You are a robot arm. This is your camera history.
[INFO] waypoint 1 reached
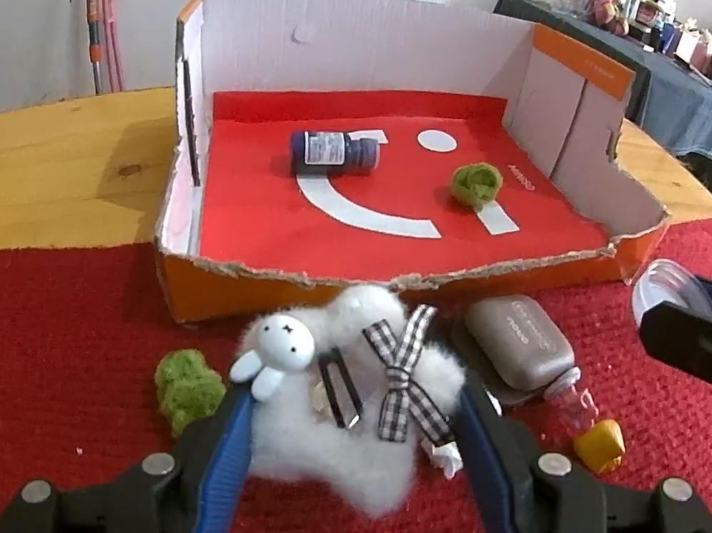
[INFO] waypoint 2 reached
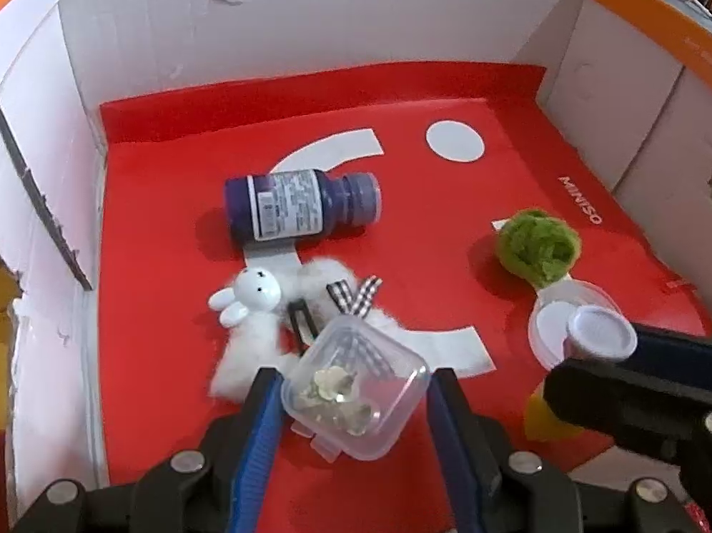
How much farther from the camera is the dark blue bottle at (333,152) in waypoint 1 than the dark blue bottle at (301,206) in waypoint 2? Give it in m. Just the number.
0.118
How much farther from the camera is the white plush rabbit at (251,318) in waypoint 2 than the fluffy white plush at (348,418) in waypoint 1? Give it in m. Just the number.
0.033
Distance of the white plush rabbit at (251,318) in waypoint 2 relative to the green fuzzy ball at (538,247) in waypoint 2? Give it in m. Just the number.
0.106
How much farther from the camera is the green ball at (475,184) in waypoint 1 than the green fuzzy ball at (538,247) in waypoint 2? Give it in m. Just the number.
0.106
